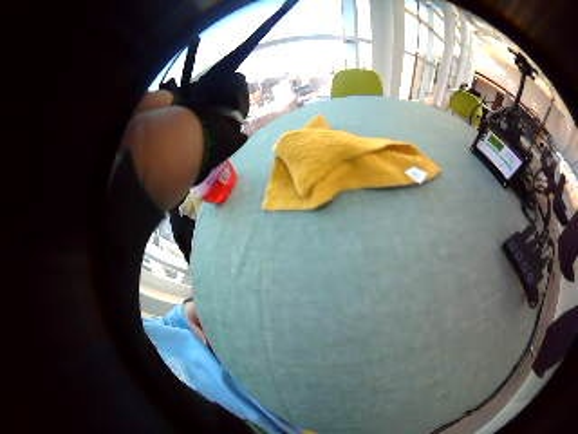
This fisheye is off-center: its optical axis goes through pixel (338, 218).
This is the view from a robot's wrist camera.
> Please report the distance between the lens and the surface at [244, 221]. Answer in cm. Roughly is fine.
About 20 cm.
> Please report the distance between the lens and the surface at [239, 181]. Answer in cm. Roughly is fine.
About 26 cm.
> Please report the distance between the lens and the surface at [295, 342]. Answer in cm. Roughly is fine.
About 11 cm.
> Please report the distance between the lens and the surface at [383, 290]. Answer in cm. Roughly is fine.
About 13 cm.
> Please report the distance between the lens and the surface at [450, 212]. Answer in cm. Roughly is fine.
About 17 cm.
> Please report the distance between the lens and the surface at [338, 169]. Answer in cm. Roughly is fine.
About 18 cm.
